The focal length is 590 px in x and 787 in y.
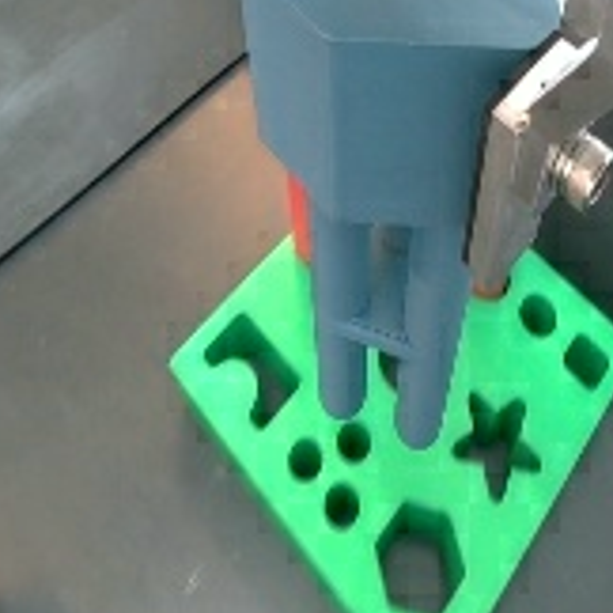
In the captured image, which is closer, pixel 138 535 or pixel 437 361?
pixel 437 361

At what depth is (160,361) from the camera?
1.532 feet

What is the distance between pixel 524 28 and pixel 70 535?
1.310 ft

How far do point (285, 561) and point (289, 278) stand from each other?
14.5 centimetres

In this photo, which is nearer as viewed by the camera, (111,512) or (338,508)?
(338,508)

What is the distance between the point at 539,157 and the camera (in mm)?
106

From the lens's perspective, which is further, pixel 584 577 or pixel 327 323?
pixel 584 577

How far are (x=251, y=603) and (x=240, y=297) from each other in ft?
0.50

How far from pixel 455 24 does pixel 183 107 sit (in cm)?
49.1

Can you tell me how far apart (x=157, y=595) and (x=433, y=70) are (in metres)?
0.35

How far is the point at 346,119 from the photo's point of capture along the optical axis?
129 mm

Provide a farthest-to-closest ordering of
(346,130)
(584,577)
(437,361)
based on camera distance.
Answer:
(584,577)
(437,361)
(346,130)

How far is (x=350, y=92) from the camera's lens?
124 mm

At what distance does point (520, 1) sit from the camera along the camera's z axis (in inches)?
4.57

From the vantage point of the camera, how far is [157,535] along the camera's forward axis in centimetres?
41.6

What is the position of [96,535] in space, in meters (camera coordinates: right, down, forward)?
(-0.140, 0.115, 0.419)

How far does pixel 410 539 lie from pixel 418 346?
0.23 meters

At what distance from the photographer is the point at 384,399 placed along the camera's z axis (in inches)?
15.30

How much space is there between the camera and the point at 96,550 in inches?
16.31

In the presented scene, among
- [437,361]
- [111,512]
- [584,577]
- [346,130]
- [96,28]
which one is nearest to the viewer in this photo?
[346,130]

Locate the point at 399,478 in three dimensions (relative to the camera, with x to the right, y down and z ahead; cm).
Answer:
(5.8, 8.0, 36.8)

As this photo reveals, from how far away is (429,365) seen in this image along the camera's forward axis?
0.20 m

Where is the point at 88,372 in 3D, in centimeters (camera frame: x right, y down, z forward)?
(-16.3, 3.7, 46.7)
